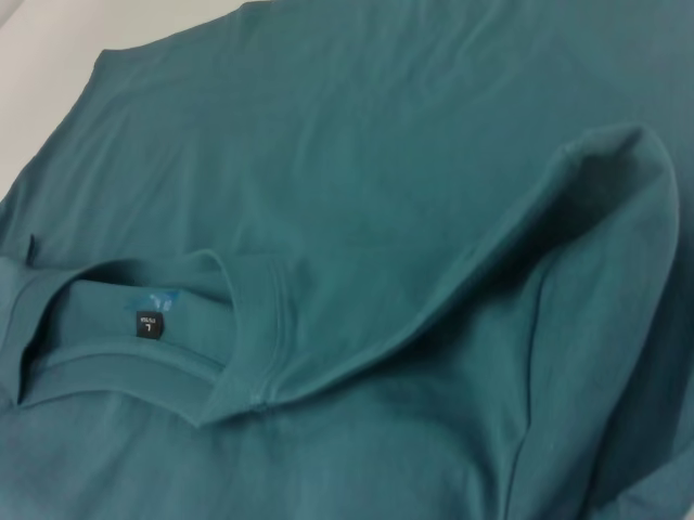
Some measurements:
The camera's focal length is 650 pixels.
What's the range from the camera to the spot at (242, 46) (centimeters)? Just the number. 53.9
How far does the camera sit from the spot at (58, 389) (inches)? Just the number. 14.5
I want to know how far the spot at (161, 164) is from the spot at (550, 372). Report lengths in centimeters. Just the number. 33.7
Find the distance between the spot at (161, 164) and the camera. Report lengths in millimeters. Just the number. 478
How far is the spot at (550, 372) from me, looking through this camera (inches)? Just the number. 9.4
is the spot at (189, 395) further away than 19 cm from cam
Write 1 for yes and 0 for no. 1
